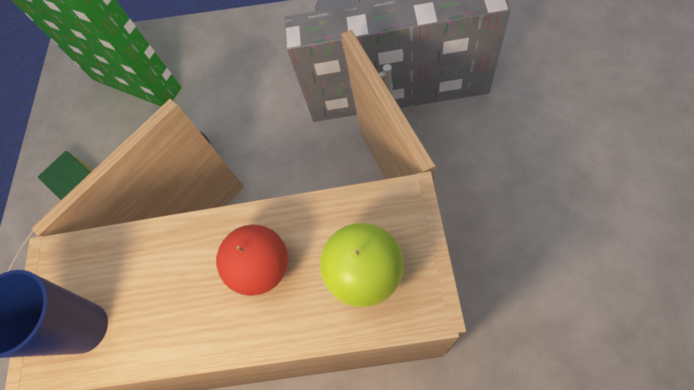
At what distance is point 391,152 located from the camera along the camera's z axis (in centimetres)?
58.7

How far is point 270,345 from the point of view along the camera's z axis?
423mm

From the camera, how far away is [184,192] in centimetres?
65.3

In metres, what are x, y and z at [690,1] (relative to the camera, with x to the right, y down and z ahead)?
(0.590, -0.332, 0.797)

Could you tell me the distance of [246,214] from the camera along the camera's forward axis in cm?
47.8

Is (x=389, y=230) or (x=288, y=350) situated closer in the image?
(x=288, y=350)

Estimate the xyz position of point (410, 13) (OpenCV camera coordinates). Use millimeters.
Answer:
(85, -245, 626)

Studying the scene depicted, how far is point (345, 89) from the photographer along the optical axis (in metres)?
0.72

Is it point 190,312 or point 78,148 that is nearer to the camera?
point 190,312

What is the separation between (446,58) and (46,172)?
680 millimetres

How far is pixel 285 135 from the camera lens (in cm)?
79.7

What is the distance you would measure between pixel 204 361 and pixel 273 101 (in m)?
0.51

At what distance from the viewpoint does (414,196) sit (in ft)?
1.51

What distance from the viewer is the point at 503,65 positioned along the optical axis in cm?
79.5

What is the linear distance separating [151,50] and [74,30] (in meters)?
0.11

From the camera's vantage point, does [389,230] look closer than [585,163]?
Yes

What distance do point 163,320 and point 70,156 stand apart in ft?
1.60
